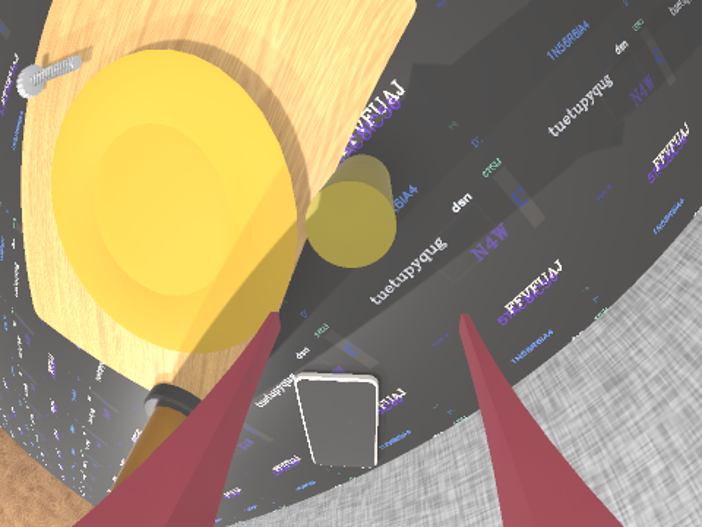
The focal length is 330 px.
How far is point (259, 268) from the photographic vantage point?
216 mm

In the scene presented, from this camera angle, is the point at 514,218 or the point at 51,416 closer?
the point at 514,218

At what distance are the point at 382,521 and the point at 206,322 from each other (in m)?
0.50

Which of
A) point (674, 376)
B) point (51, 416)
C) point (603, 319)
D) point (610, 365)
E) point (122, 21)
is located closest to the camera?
point (122, 21)

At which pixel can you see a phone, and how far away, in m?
(340, 417), 0.283 m

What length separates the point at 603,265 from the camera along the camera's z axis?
0.677ft

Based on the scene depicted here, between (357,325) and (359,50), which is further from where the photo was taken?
(357,325)

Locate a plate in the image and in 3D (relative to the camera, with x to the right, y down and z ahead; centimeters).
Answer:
(174, 202), at (-12.5, -4.2, 20.9)

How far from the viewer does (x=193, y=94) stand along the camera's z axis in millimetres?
169

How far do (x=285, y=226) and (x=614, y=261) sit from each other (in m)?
0.25

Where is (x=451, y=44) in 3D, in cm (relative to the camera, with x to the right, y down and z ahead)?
(5.5, -12.8, 15.7)

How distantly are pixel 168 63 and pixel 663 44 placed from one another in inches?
13.58

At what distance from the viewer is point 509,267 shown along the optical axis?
0.21 m

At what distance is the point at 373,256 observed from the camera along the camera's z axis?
129mm

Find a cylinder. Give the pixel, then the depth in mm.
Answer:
[353,214], 122 mm

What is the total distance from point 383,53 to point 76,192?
0.26 meters

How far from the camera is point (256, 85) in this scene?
0.18 m

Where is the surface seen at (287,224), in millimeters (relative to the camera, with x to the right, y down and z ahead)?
(-39, -23, 198)

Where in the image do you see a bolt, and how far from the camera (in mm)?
[66,68], 153 mm

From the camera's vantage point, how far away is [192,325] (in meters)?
0.24

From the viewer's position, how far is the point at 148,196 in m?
0.21
